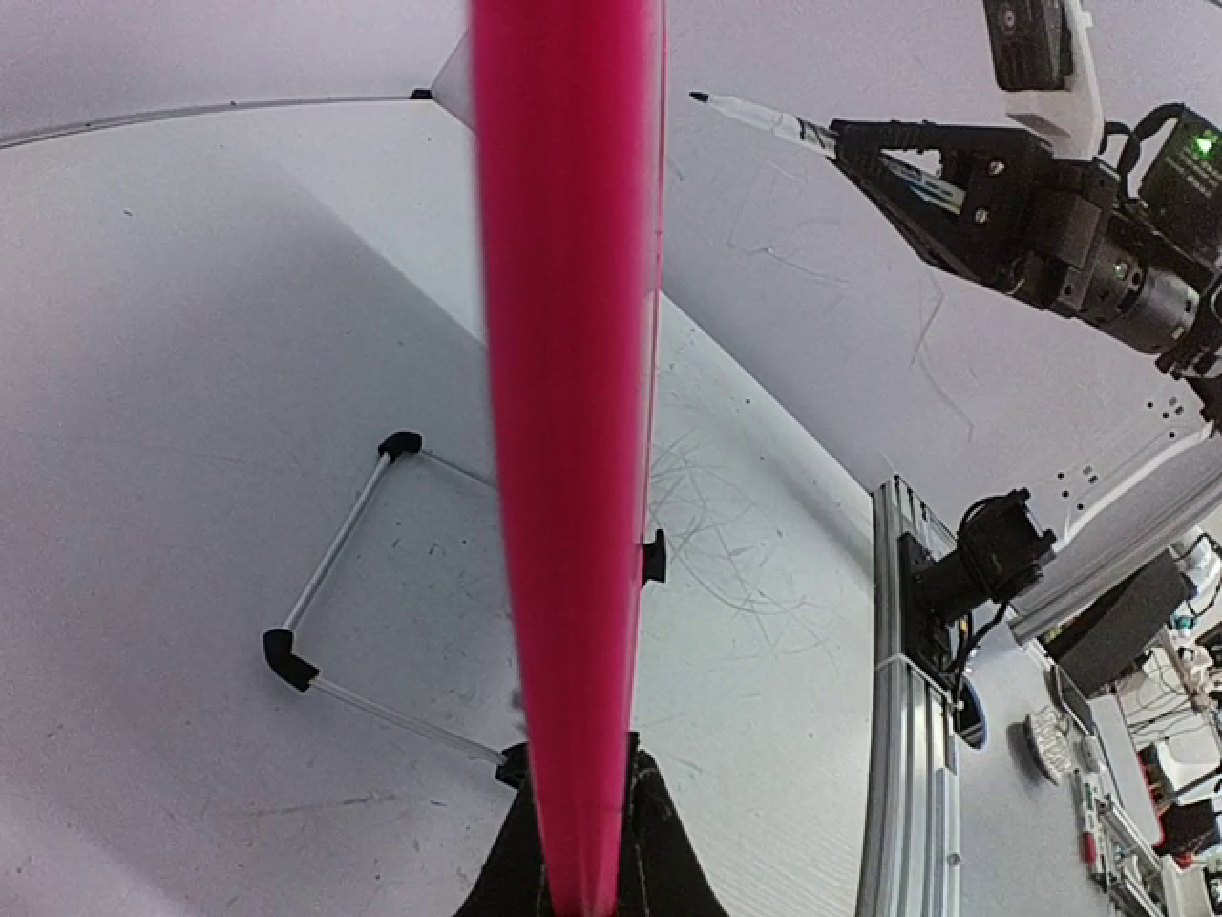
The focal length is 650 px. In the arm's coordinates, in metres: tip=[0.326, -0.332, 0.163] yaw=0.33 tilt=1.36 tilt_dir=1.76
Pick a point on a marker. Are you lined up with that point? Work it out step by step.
Marker: at (766, 119)
Going straight down, the gripper lands at: (335, 885)
Offset right in the picture ≈ 0.023 m
Offset up in the picture ≈ 0.213 m
Picture right, in the arm's axes = (cos(yaw), sin(yaw)) = (cos(0.33), sin(0.33)) = (0.946, 0.324)
Picture up, in the arm's axes = (-sin(yaw), cos(yaw)) = (-0.324, 0.946)
Move = offset right × picture right + offset up × picture up = 0.023 × (0.946, 0.324) + 0.213 × (-0.324, 0.946) = (-0.047, 0.209) m
Target = tip + move = (0.326, -0.332) + (-0.047, 0.209) = (0.279, -0.123) m
Distance to move = √((-0.047)² + 0.209²) = 0.214 m
Lined up (within 0.02 m)? 0.214 ≥ 0.02, so no
